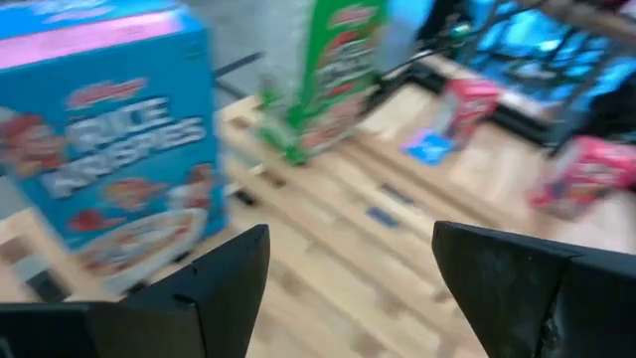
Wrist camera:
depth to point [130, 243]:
0.157 metres
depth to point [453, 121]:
0.526 metres
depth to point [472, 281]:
0.083 metres
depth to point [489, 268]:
0.076 metres
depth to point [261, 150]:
0.262 metres
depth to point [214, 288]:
0.065 metres
